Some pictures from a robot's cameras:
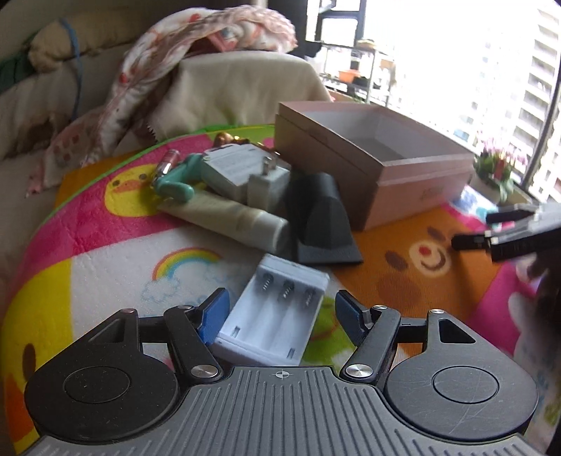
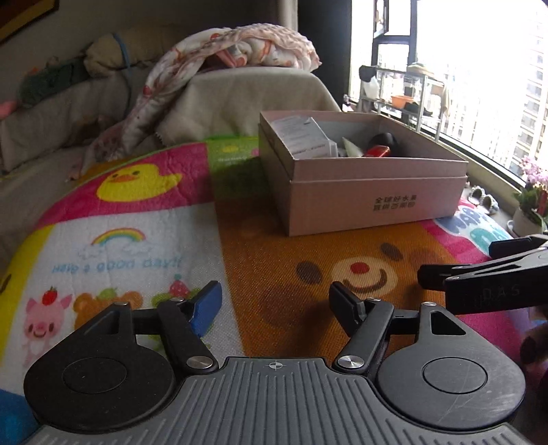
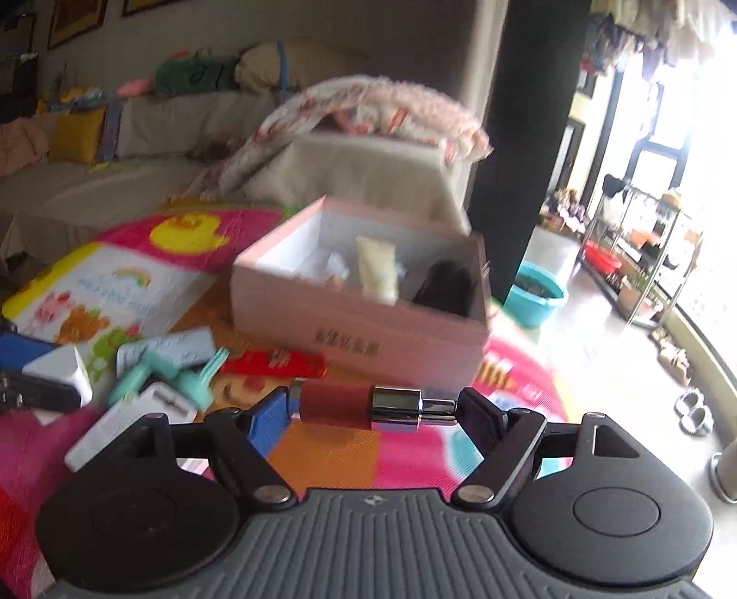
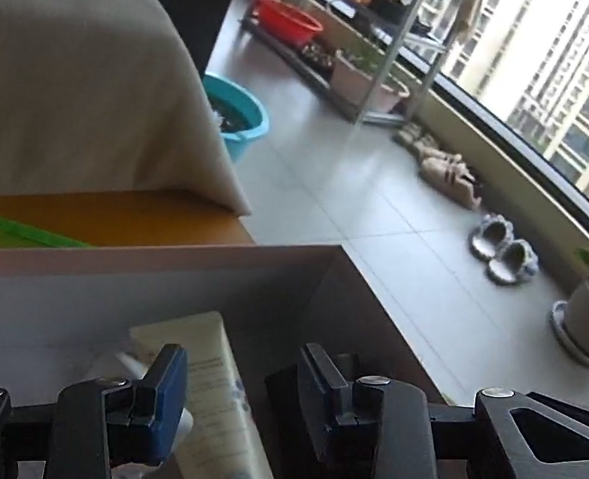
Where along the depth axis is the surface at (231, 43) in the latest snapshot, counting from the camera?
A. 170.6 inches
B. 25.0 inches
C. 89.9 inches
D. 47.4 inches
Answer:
C.
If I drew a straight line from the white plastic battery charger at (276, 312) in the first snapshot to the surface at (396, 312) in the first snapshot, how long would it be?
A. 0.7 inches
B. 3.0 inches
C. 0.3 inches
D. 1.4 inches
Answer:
B.
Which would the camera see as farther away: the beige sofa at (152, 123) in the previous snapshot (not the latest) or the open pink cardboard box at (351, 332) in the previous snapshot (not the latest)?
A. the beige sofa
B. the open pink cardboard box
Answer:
A.
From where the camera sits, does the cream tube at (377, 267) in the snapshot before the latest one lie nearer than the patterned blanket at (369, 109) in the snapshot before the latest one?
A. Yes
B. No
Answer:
A.
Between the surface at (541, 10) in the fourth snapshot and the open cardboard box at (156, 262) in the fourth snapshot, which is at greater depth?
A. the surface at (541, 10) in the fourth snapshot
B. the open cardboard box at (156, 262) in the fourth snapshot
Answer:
A.
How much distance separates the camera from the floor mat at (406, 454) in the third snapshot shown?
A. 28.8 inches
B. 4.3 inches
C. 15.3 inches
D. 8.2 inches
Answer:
D.
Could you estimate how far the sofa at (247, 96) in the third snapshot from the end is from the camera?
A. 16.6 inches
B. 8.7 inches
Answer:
A.
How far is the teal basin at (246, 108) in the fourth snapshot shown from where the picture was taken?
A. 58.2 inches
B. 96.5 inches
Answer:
A.
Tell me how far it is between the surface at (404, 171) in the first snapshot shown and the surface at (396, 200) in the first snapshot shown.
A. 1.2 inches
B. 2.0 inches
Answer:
A.
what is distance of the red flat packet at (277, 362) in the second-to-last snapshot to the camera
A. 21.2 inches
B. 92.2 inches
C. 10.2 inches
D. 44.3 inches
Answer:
C.
